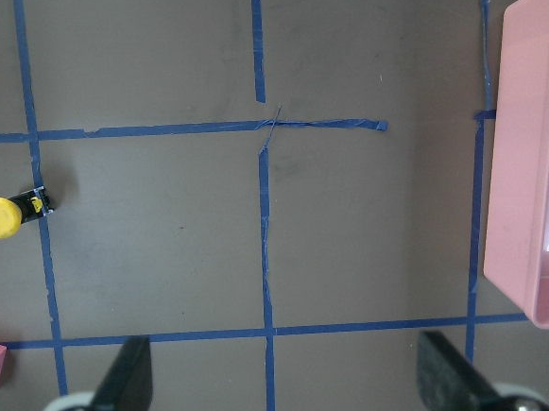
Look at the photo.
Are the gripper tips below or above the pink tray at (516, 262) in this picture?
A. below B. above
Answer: A
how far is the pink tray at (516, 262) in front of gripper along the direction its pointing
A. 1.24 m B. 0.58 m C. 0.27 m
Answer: C
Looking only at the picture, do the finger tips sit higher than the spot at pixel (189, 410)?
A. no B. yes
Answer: B
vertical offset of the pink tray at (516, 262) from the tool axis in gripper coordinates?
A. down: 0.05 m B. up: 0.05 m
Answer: A
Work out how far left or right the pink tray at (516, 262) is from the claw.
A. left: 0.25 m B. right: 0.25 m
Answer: B
